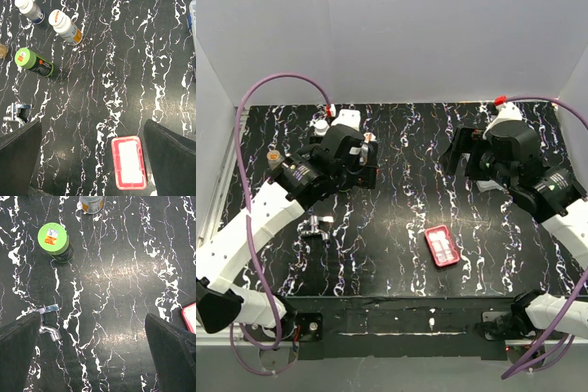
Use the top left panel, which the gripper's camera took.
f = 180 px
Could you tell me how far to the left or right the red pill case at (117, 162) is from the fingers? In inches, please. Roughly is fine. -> right by 2 in
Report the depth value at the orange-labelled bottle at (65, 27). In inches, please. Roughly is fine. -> 18 in
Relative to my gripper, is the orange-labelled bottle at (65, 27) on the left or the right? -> left
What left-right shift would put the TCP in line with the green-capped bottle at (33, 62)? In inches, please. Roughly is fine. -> left by 6 in
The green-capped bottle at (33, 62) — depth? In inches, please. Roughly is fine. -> 18 in
